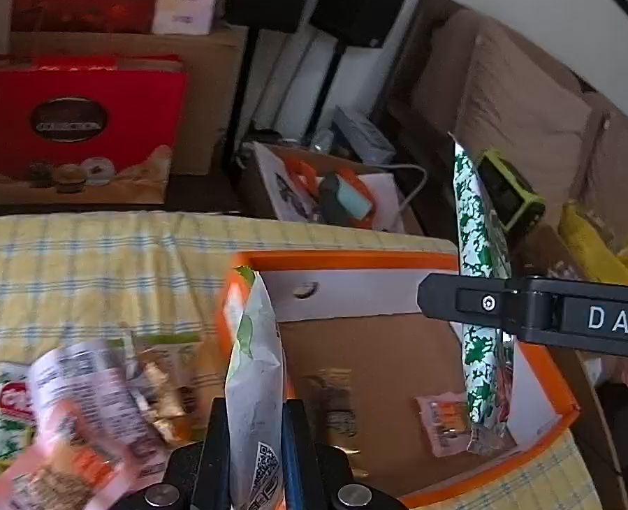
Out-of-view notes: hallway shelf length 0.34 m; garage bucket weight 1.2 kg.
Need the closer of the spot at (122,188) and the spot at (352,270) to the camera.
spot at (352,270)
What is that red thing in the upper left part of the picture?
It is a red gift-style box with a dark oval label and pictures of food on its front.
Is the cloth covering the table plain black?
No, it isn't.
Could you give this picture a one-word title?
Snacks
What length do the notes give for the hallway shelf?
The notes give the hallway shelf's length as 0.34 m.
